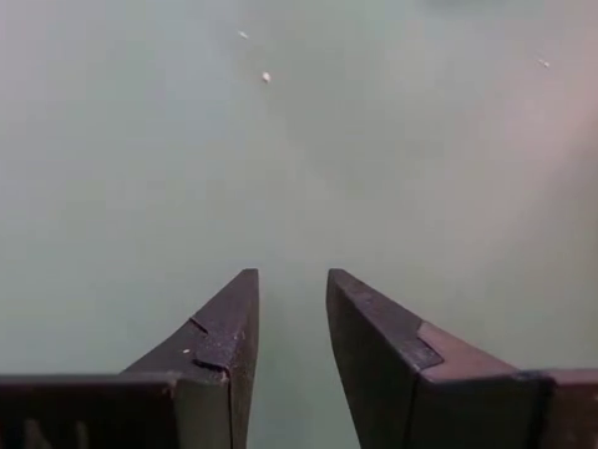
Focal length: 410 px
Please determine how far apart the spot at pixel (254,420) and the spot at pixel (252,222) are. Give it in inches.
2.4 in
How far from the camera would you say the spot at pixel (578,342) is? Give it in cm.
12.9 cm
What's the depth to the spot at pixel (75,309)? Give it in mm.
126 mm
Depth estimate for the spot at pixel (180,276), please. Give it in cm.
13.2 cm
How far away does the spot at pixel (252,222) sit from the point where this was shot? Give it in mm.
140 mm
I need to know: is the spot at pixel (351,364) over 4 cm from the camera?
yes
